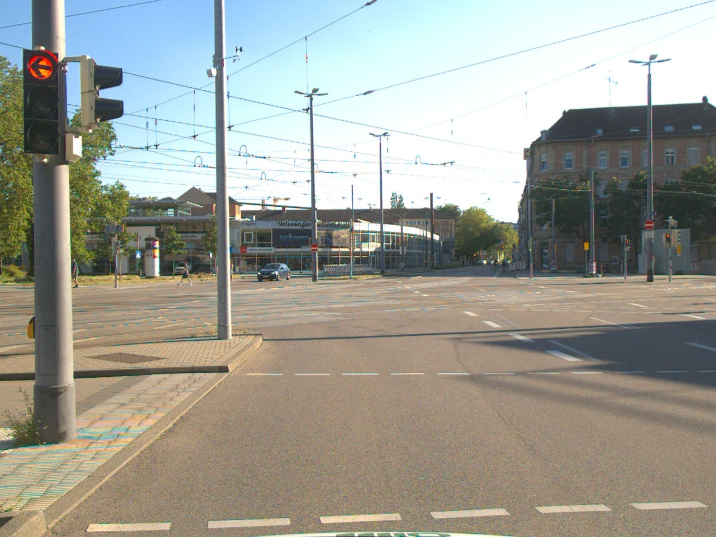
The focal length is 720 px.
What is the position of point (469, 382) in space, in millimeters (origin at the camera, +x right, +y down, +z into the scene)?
(1496, 1466, 9739)

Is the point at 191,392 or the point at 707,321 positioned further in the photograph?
the point at 707,321

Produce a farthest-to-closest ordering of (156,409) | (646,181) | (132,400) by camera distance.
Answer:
1. (646,181)
2. (132,400)
3. (156,409)

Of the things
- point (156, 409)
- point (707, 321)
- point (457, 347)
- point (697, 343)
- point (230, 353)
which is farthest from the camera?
point (707, 321)

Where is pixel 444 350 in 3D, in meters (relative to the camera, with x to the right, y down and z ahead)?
(1.60, 1.45, 13.43)

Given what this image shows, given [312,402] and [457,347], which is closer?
[312,402]

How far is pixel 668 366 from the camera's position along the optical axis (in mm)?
11563

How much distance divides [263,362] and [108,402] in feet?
12.0

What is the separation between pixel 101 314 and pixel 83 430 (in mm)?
16920

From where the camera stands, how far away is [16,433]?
6241mm

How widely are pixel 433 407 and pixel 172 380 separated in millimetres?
3590

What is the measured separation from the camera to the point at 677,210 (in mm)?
78529

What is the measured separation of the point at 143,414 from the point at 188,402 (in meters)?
0.65

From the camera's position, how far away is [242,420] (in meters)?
7.28

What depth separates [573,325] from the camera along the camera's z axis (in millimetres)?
18589

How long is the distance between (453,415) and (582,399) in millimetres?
1996

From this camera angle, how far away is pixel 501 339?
50.3ft

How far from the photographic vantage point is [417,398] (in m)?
8.58

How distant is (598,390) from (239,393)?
451 centimetres

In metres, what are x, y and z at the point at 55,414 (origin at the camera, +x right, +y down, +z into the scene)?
(-2.57, 1.18, 6.14)

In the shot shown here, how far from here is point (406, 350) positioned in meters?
13.4

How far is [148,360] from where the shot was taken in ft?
35.1

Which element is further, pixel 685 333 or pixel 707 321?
pixel 707 321
